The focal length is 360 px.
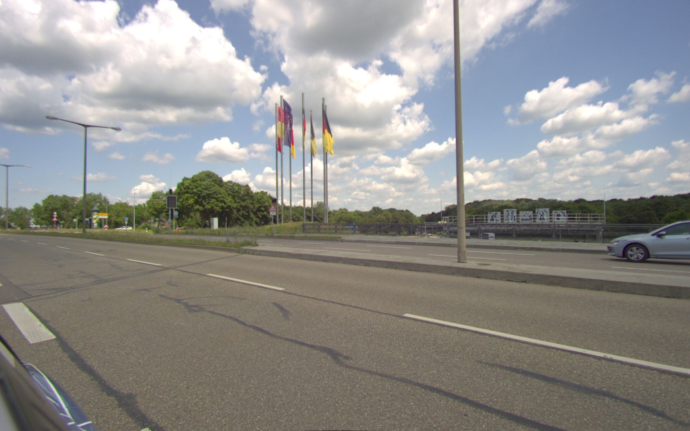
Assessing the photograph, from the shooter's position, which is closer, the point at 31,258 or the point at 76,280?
the point at 76,280

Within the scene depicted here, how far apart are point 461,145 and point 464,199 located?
135 cm

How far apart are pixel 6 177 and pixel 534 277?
237 feet

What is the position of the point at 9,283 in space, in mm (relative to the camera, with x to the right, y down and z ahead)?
(-7888, 1607, 8560)

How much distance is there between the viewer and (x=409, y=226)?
2837 centimetres

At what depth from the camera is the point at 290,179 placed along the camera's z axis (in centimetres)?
5923

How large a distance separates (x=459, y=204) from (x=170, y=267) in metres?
8.39

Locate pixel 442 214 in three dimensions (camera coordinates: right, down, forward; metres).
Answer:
(12.82, -0.01, 44.90)

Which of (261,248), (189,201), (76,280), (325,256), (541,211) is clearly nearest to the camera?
(76,280)

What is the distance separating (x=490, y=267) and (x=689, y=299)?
3.12 meters

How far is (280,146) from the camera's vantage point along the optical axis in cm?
5601

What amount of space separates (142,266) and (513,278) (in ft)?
33.9

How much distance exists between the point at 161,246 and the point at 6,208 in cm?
5344

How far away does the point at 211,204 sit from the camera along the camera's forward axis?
7031 centimetres

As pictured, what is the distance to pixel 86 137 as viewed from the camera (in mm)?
32649

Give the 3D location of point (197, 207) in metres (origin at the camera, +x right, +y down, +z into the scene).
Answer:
(-28.29, -1.37, 71.10)

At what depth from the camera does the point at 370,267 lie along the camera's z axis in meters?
9.65

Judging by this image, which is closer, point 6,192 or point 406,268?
point 406,268

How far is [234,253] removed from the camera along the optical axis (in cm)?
1450

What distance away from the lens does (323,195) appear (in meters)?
53.9

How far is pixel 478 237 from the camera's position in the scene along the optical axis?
24.6 meters

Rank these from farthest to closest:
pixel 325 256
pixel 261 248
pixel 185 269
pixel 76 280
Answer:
1. pixel 261 248
2. pixel 325 256
3. pixel 185 269
4. pixel 76 280
